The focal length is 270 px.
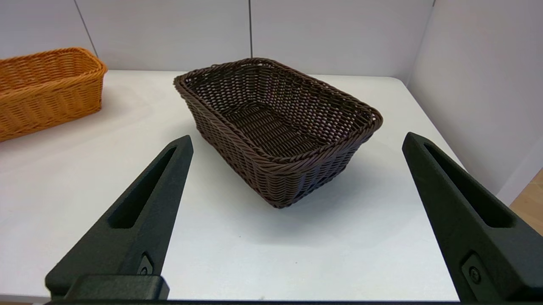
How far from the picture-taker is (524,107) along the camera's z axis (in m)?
0.340

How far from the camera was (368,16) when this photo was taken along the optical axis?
56.0cm

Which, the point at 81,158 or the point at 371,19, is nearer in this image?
the point at 81,158

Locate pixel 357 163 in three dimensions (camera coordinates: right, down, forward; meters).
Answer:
(0.121, 0.014, 0.387)

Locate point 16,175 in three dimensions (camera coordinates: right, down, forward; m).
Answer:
(-0.346, 0.029, 0.369)

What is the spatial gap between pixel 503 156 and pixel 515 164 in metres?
0.021

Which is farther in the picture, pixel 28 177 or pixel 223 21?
pixel 223 21

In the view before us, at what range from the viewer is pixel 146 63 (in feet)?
2.154

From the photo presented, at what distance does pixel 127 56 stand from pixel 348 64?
1.708 feet

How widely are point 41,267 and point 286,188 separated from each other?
25.2 centimetres

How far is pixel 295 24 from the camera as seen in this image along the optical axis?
578 millimetres

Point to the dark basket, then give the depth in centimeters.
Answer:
(278,127), 44.8 centimeters

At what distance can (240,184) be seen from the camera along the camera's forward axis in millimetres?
355

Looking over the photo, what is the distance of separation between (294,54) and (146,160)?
1.317ft

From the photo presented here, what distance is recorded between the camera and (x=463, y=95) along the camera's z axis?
44.9cm

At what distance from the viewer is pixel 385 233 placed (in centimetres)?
29.4

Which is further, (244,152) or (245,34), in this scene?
(245,34)

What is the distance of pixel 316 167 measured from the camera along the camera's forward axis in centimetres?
27.8
